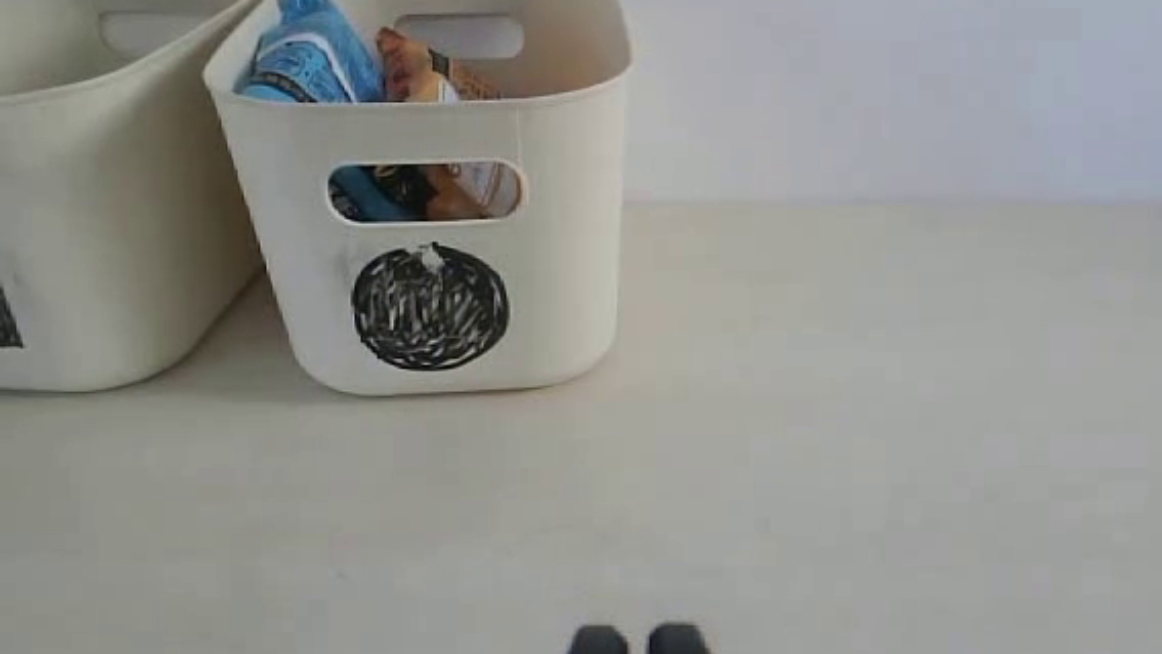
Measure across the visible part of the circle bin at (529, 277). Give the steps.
Real size ≈ 15.8 cm
Edges: (242, 185), (621, 185)
Size in pixels = 621 - 242 = 379 px
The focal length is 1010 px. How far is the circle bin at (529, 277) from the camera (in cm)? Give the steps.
Distance from the camera = focal length · real size / size in pixels = 1010 · 15.8 / 379 = 42.1 cm
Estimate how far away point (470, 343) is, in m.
0.46
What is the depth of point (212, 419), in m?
0.47
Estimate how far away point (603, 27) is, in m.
0.53
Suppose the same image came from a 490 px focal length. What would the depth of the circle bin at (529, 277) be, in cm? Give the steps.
Distance from the camera = focal length · real size / size in pixels = 490 · 15.8 / 379 = 20.4 cm
